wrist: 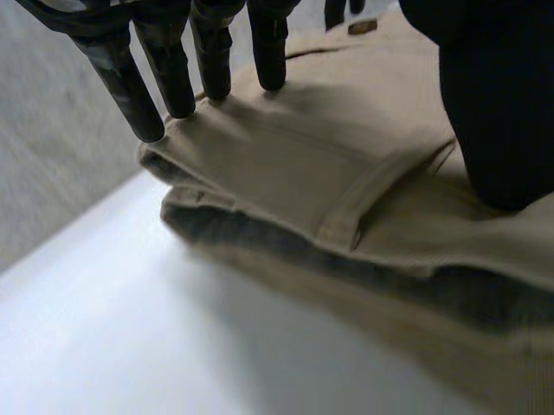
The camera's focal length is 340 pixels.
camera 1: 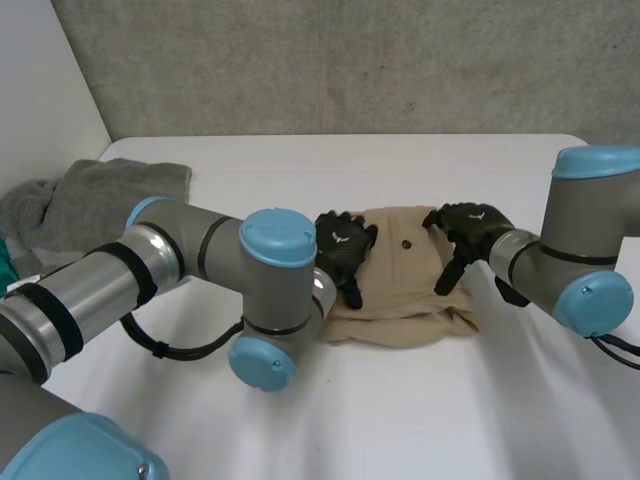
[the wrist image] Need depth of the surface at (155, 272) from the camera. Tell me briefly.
Maybe 255 mm.
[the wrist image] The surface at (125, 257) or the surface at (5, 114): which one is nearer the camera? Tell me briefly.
The surface at (125, 257) is closer to the camera.
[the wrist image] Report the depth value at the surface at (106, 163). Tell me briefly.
The depth is 549 mm.
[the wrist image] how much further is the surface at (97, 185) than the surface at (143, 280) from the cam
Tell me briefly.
293 mm more distance.
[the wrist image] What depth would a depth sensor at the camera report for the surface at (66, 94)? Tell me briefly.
507 mm, roughly.
